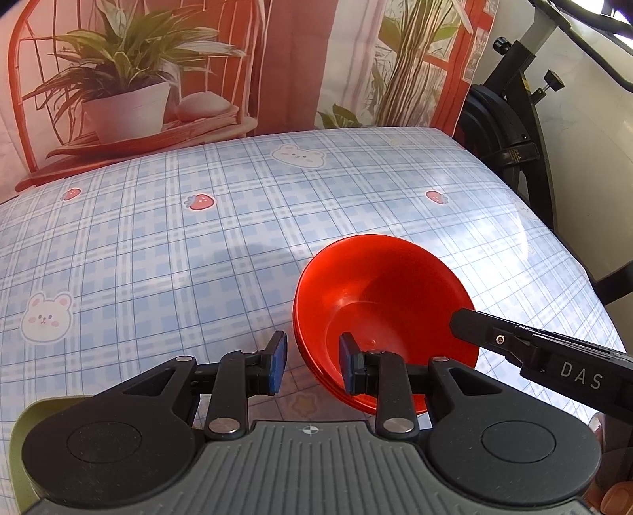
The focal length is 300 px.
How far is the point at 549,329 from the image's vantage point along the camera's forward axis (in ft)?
0.784

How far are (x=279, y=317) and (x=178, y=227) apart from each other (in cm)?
13.0

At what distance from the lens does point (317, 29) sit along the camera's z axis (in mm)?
364

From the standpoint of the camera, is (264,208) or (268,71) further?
(268,71)

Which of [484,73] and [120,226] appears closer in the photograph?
[120,226]

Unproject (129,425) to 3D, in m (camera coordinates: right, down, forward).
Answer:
(-0.042, 0.037, 0.052)

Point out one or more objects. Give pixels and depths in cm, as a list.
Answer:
- printed backdrop (130, 79): 30.6 cm
- exercise bike (514, 130): 55.6 cm
- blue checked tablecloth (166, 245): 24.0 cm

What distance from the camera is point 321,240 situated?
267 mm

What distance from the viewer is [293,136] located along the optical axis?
38.5cm

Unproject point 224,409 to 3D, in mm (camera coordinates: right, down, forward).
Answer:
(-21, 35, 64)

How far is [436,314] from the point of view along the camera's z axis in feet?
0.612

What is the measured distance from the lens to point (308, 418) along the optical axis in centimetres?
17.4

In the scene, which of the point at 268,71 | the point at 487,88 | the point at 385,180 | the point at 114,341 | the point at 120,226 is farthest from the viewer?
the point at 487,88

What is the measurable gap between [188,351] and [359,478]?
17.4 centimetres

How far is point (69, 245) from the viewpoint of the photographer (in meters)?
0.222

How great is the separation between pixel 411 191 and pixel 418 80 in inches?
13.81

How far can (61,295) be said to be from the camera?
19.1cm

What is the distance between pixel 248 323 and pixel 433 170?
32.8 cm
